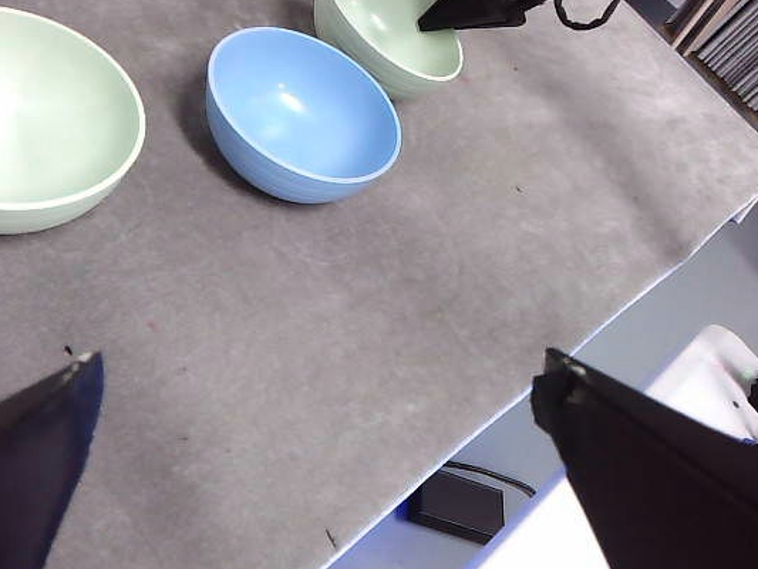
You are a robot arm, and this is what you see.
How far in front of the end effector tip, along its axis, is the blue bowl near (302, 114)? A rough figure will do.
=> 37 centimeters.
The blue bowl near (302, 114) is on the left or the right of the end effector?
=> Left.
